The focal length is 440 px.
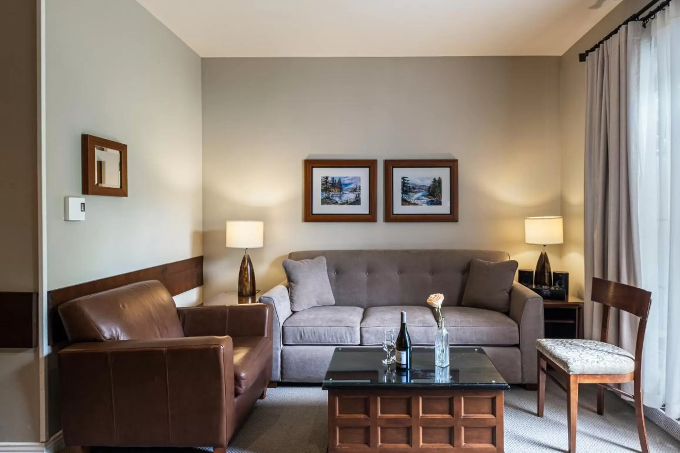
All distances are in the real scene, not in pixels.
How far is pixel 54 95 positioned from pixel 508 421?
323 centimetres

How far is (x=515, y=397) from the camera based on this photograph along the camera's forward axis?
3.07m

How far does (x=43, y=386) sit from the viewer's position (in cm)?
246

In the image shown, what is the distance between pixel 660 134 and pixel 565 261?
175cm

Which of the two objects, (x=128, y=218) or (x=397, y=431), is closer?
(x=397, y=431)

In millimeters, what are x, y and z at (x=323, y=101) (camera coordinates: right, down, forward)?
(-150, -1214, 4304)

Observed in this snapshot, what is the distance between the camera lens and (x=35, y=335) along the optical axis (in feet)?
7.97

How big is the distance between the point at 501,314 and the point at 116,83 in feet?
10.5

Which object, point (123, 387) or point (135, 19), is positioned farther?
point (135, 19)

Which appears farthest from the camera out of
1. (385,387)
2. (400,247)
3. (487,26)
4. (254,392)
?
(400,247)

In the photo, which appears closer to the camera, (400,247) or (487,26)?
(487,26)

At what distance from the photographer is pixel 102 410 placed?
2.34 meters

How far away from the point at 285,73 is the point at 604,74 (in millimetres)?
2783

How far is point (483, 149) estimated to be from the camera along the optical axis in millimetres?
4162

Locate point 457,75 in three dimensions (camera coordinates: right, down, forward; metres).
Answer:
(1.14, -1.46, 4.17)

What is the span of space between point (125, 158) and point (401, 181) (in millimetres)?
2327

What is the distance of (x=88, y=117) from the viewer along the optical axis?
2761 millimetres

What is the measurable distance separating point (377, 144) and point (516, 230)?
1.57 m

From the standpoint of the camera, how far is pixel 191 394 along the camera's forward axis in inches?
90.2

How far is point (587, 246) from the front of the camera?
3141mm

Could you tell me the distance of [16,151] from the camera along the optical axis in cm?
245

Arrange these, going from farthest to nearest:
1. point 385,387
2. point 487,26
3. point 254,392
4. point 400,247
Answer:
1. point 400,247
2. point 487,26
3. point 254,392
4. point 385,387

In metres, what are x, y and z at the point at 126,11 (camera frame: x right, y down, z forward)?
(-1.46, -1.48, 3.15)
